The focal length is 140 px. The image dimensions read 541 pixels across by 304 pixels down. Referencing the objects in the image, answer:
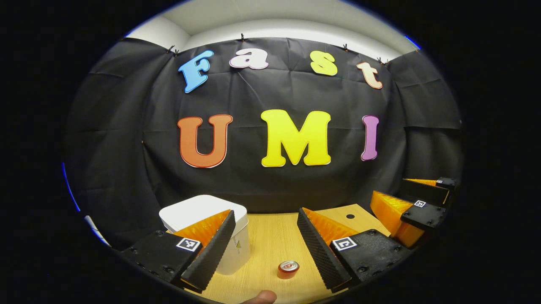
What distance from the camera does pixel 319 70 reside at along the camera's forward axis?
22.86 inches

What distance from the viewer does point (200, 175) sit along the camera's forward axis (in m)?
0.608

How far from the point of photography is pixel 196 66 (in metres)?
0.549

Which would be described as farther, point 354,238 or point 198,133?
point 198,133

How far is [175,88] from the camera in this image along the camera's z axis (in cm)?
56.9

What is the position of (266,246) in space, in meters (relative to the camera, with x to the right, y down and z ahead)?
(-0.012, 0.425, 0.432)

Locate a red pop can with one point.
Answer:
(288, 269)

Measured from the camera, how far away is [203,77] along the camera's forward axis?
22.07 inches

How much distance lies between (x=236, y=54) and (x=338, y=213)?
1.195 meters

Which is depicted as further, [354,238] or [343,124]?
[343,124]

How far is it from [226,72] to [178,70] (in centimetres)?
36.3

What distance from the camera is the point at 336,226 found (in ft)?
0.307

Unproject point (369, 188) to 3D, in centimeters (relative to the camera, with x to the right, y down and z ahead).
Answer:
(63.0, 24.3, 65.9)

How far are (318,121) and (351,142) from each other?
8.99 inches

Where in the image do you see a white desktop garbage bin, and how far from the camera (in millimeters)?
[203, 211], 296 millimeters

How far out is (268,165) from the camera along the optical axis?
0.611 metres

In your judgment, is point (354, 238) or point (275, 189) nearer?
point (354, 238)

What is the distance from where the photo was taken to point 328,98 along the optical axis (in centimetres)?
60.5

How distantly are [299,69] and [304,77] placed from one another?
2.71 inches
